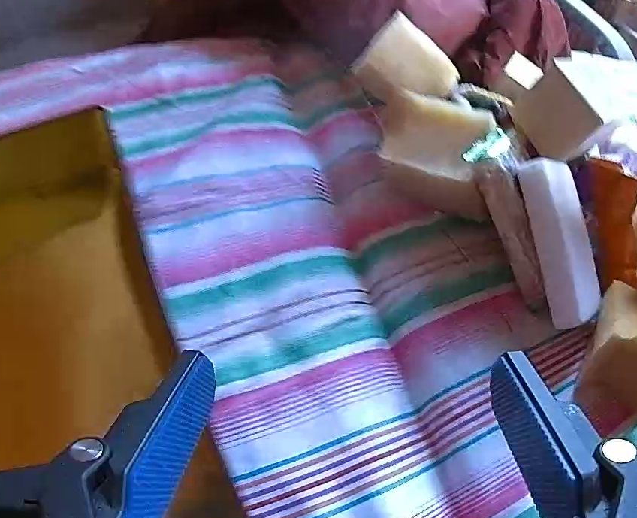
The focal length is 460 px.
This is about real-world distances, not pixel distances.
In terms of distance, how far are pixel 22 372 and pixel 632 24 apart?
125.7cm

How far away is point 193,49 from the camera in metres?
0.386

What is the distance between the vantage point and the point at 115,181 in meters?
0.286

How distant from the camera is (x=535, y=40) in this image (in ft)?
1.250

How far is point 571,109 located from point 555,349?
14.9 cm

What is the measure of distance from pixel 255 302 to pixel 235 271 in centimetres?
2.3

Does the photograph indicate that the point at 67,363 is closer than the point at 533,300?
Yes

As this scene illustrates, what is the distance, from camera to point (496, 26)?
369mm

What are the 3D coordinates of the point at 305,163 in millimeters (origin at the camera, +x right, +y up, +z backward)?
(-9, 66, -317)

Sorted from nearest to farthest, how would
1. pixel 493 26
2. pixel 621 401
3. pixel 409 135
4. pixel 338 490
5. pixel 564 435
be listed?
pixel 564 435 < pixel 338 490 < pixel 621 401 < pixel 409 135 < pixel 493 26

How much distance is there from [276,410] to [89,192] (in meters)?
0.186

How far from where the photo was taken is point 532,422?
83mm

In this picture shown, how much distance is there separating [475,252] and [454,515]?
6.40 inches

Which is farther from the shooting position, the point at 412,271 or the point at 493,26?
the point at 493,26

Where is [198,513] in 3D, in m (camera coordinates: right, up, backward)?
(-0.056, -0.116, -0.183)

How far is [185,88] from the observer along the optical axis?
0.349m

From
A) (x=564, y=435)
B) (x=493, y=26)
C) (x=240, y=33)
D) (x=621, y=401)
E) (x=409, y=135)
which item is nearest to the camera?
(x=564, y=435)

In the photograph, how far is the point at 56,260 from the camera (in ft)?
0.816

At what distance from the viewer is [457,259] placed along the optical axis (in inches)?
11.05

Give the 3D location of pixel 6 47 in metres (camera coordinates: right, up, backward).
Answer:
(-0.662, 0.421, -0.730)

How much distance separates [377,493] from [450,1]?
1.261 ft

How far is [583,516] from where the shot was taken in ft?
0.193

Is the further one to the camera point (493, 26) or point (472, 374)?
point (493, 26)
